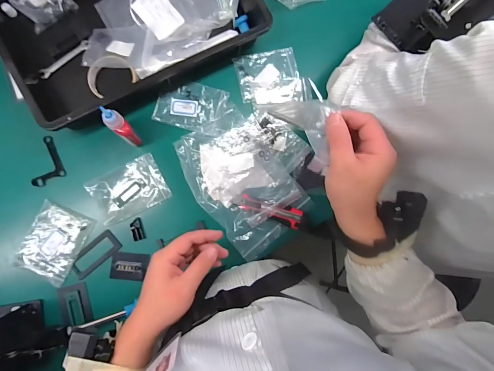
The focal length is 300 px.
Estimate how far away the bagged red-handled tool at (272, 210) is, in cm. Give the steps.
Opposite edges: (236, 197), (301, 223)
Real span across the line of sight ≈ 13.3 cm
Apparent span = √((301 − 236)² + (223 − 197)²) = 70 px
Depth = focal length × real span / apparent span = 300 × 13.3 / 70 = 57.0 cm
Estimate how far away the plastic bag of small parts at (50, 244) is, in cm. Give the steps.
Opposite edges: (71, 209), (35, 273)
Real span across the line of sight ≈ 13.2 cm
Apparent span = √((71 − 35)² + (273 − 209)²) = 73 px
Depth = focal length × real span / apparent span = 300 × 13.2 / 73 = 54.2 cm
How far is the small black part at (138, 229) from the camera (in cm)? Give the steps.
Opposite edges: (135, 218), (141, 240)
Real span across the line of sight ≈ 4.2 cm
Apparent span = √((141 − 135)² + (240 − 218)²) = 23 px
Depth = focal length × real span / apparent span = 300 × 4.2 / 23 = 54.8 cm
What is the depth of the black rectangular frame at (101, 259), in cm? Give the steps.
Opposite edges: (73, 272), (116, 237)
Real span across the line of sight ≈ 10.2 cm
Apparent span = √((116 − 73)² + (272 − 237)²) = 55 px
Depth = focal length × real span / apparent span = 300 × 10.2 / 55 = 55.6 cm
